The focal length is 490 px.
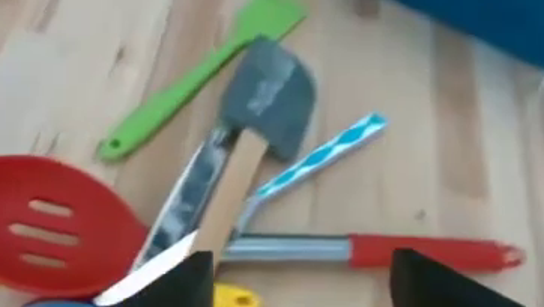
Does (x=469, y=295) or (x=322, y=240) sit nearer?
(x=469, y=295)

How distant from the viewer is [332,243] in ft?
0.930

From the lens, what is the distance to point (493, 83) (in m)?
0.424

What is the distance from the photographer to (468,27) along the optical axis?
0.439 meters

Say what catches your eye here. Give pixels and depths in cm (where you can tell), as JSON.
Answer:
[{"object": "red slotted spoon", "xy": [39, 226], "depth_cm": 24.0}, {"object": "green spatula", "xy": [209, 65], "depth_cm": 34.8}, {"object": "grey spatula", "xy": [265, 97], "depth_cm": 32.2}, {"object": "red-handled utensil", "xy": [383, 255]}]

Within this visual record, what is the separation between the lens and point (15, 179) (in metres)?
0.235

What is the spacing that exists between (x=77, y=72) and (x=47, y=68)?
0.061 ft

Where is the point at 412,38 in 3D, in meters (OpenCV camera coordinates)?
(0.120, -0.098, 0.428)

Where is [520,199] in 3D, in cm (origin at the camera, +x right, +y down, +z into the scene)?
(18.6, 3.5, 36.4)

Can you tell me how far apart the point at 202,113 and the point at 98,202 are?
101 millimetres

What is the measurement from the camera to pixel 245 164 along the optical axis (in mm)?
295

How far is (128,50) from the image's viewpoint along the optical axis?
0.343 meters

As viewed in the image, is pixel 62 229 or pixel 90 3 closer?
pixel 62 229

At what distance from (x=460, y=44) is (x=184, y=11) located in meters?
0.243

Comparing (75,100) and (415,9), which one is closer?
(75,100)

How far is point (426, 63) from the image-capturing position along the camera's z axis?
415 mm

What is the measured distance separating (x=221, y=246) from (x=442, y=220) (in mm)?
161

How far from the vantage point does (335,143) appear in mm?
333
